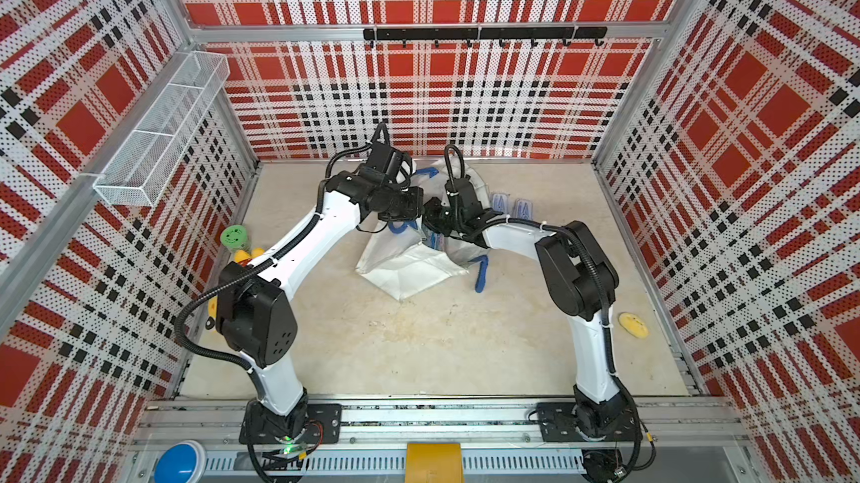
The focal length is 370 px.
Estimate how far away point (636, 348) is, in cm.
85.7
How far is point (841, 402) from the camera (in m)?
0.57
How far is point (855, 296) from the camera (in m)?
0.55
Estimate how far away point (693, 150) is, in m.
0.86
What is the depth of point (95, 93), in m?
0.66
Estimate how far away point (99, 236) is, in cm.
67.0
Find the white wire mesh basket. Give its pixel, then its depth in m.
(136, 175), 0.695 m
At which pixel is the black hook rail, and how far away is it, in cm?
(436, 34), 88.5 cm
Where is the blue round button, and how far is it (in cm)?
(186, 455), 70.2 cm
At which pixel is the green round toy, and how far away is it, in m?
(234, 237), 0.995 m
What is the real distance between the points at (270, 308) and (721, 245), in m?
0.91
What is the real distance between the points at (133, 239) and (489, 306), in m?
0.80
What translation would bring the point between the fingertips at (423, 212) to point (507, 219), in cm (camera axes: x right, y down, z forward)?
15.5, 0.7, -13.7
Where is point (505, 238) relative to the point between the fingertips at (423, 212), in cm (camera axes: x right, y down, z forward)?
15.0, 4.3, -14.2
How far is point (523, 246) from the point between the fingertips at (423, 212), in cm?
26.0
